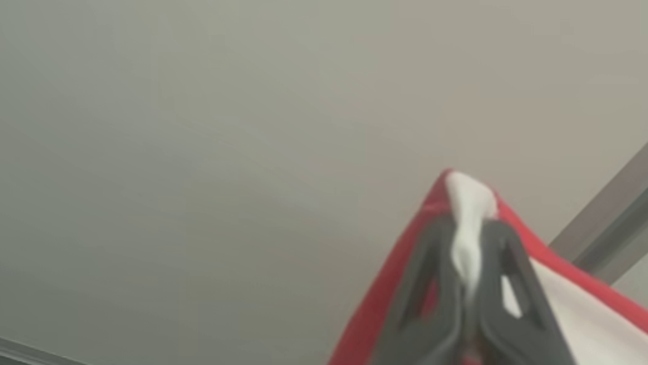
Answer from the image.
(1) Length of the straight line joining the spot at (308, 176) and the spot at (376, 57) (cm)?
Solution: 8.5
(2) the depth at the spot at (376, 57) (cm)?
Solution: 32.4
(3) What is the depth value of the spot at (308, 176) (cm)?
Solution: 37.1
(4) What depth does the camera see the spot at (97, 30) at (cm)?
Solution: 33.1
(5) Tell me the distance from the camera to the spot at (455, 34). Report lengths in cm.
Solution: 31.2
